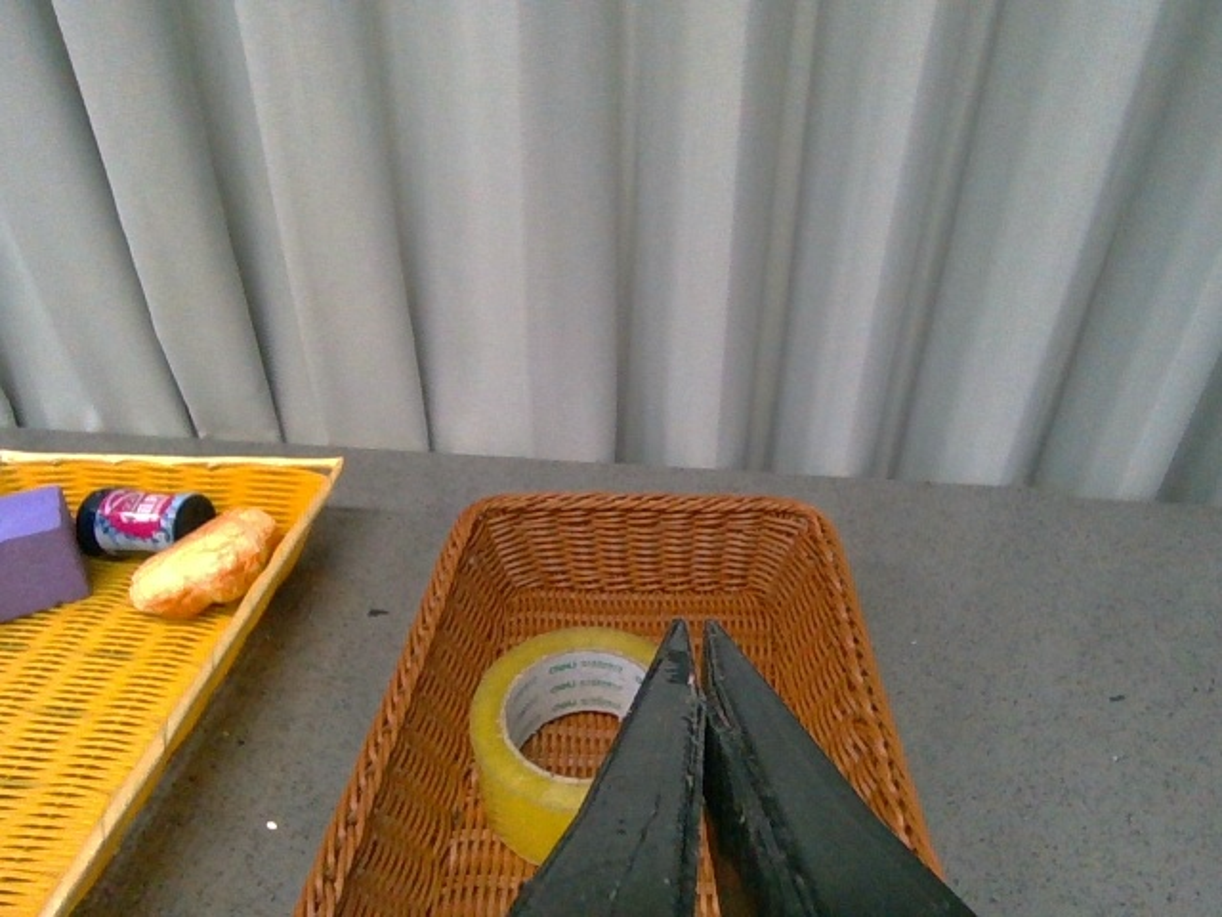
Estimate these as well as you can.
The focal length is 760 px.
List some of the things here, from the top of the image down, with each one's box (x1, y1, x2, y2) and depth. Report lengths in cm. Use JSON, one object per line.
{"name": "white curtain", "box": [0, 0, 1222, 502], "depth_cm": 57.2}
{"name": "yellow plastic basket", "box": [0, 451, 342, 915], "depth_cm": 44.3}
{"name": "purple block", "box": [0, 487, 90, 621], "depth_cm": 49.2}
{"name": "black can", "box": [76, 487, 216, 556], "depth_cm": 52.6}
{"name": "brown wicker tray", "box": [296, 495, 939, 917], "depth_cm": 33.7}
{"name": "bread roll", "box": [130, 508, 275, 619], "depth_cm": 47.5}
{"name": "yellow tape roll", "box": [470, 627, 655, 864], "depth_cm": 39.5}

